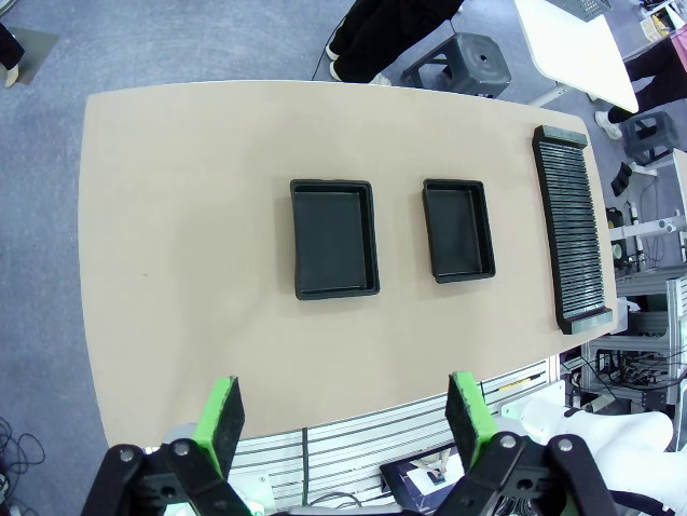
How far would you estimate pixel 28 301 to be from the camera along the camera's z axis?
1138 mm

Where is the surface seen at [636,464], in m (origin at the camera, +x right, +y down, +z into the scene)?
(0.540, 0.378, 0.491)

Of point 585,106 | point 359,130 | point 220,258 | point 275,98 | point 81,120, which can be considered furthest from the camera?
point 585,106

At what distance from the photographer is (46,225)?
1.189m

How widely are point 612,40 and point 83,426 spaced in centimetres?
253.9

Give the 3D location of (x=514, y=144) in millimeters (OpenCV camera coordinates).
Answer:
(390, -260, 803)

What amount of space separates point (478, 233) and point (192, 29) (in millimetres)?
1519

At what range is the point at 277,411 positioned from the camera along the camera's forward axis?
58.8 cm

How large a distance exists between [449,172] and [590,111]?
7.799ft

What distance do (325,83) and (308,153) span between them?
0.147 m

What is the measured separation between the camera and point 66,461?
1.111 meters

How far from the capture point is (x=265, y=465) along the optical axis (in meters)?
0.693

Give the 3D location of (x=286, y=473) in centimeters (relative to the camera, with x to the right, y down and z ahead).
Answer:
(-11.7, 43.9, 70.5)

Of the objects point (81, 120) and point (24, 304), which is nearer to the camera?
point (24, 304)

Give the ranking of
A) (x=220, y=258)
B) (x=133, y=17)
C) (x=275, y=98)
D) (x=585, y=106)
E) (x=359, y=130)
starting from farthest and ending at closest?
(x=585, y=106)
(x=133, y=17)
(x=359, y=130)
(x=275, y=98)
(x=220, y=258)

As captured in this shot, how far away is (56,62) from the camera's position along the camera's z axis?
121.7 centimetres

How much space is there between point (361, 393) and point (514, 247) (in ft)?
1.436

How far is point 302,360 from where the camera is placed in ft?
2.003

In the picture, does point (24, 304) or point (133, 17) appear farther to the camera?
point (133, 17)

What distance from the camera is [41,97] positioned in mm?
1192

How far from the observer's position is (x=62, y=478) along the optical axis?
1.090 metres

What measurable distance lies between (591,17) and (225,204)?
1397 mm

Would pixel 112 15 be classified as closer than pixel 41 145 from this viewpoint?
No
